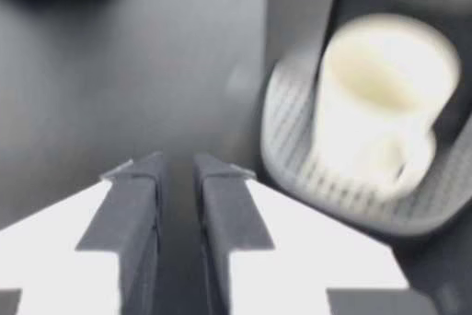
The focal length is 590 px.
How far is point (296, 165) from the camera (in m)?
0.426
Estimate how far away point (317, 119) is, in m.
0.416
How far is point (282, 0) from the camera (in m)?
0.430
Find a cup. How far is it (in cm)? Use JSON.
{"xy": [380, 98], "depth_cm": 40.2}
